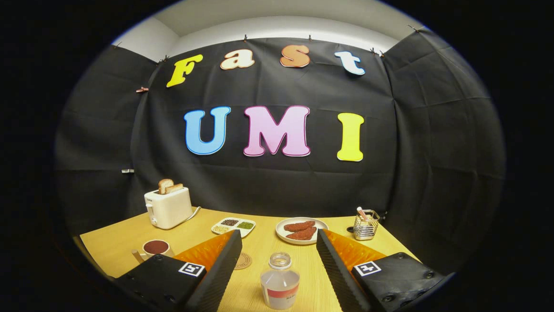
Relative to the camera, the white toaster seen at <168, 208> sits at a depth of four hundred seventy-six millimetres.
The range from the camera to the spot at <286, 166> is seven hundred ninety-three millimetres.
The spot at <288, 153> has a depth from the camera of seven hundred ninety-six millimetres.
